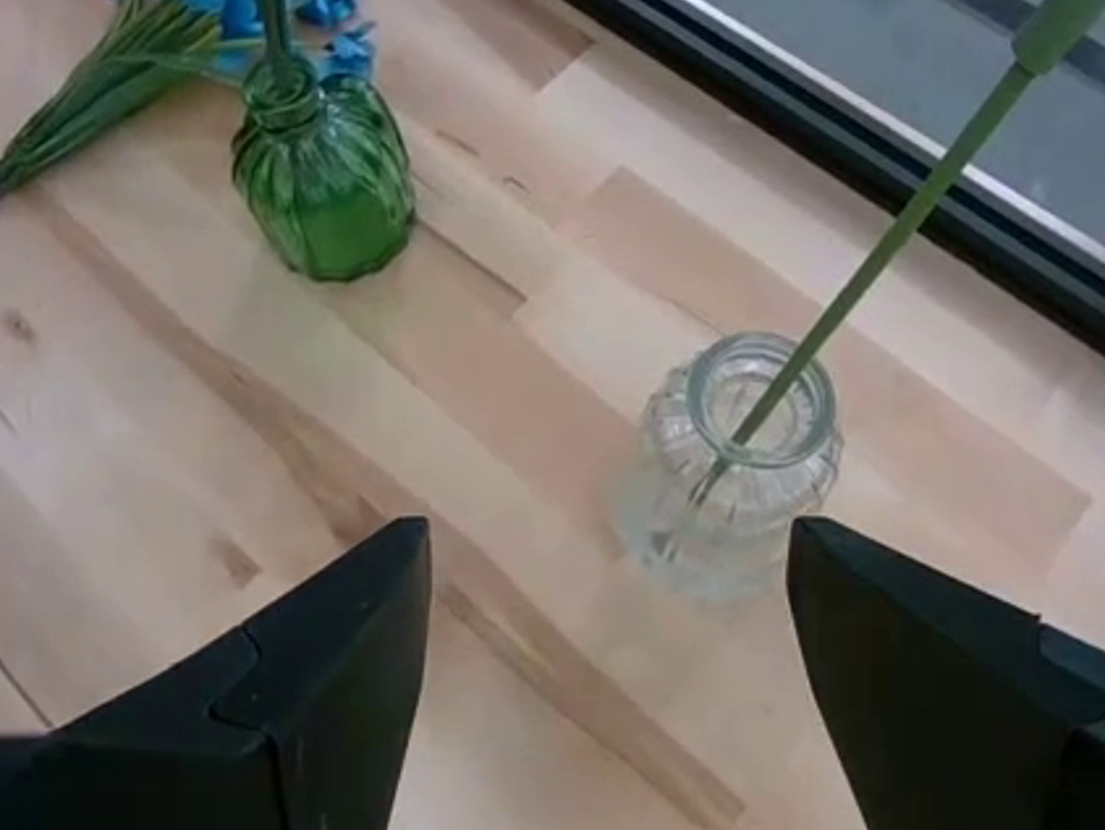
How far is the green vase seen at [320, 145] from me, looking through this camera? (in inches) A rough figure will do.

Around 12 inches.

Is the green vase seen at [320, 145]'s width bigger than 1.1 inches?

Yep.

